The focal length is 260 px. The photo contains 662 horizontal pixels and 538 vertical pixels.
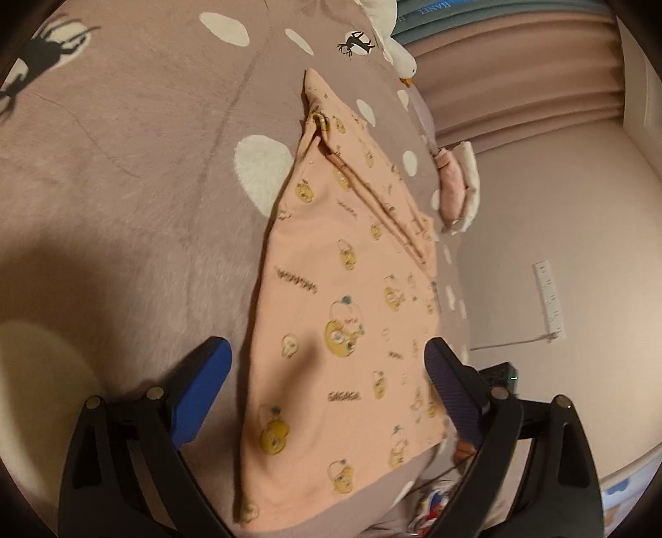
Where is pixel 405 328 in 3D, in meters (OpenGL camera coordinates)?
(0.087, -0.068, -0.283)

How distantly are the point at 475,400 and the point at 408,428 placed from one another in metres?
0.219

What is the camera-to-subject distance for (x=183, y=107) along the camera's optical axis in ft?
0.350

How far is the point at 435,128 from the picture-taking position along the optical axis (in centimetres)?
128.8

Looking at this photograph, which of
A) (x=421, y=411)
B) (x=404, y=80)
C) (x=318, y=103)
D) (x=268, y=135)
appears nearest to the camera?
(x=268, y=135)

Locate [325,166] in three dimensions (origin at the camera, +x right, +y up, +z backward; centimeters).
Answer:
(-0.5, 9.8, -22.7)

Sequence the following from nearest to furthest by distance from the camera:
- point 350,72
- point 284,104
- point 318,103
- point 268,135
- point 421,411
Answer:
1. point 268,135
2. point 284,104
3. point 318,103
4. point 421,411
5. point 350,72

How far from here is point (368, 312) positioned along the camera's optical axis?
0.216 metres

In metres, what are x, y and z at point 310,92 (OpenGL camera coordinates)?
(-0.023, 0.199, -0.233)

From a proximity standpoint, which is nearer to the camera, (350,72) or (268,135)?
(268,135)

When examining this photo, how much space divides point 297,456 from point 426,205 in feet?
2.121

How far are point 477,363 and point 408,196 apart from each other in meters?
1.000

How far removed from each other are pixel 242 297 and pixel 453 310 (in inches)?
24.95

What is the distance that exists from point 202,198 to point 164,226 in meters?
0.027

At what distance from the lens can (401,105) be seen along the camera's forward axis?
510 millimetres

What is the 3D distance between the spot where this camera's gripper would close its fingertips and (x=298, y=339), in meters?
0.020

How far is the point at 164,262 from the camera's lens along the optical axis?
8.9cm

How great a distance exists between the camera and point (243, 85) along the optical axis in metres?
0.155

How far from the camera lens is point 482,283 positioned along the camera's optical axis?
1156 mm

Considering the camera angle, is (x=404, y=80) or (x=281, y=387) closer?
(x=281, y=387)

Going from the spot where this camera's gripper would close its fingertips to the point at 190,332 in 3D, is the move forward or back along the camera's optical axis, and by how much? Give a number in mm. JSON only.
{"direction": "back", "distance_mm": 39}

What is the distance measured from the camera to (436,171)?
675 mm

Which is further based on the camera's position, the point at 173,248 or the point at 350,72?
the point at 350,72

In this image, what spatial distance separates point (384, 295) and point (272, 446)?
0.606ft

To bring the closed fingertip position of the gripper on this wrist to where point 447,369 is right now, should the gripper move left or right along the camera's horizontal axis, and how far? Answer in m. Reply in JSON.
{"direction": "right", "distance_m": 0.045}

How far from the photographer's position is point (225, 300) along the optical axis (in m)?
0.110

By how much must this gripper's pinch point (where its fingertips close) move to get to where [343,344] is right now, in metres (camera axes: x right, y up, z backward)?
(0.009, -0.017, -0.043)
